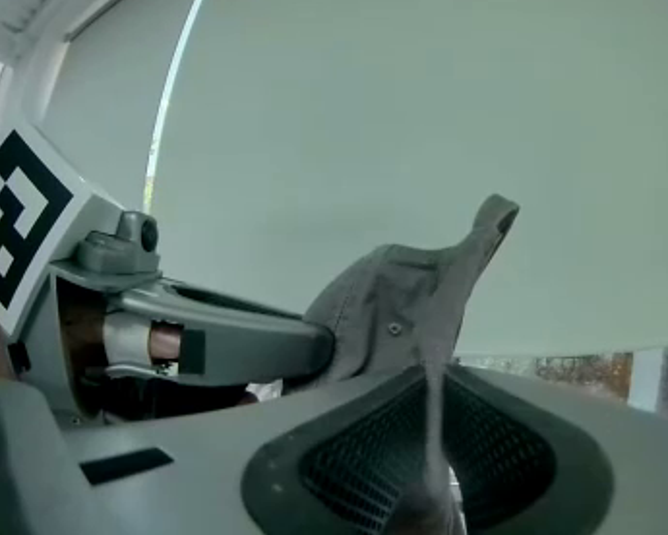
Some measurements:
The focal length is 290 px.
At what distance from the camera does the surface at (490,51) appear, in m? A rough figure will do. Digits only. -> 0.51
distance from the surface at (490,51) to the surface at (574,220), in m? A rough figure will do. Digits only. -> 0.46
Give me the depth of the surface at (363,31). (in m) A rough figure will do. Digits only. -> 0.65
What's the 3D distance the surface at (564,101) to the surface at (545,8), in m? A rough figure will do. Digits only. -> 0.30
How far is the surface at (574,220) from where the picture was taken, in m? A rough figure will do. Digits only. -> 0.47
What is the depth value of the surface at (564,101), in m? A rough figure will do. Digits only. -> 0.45
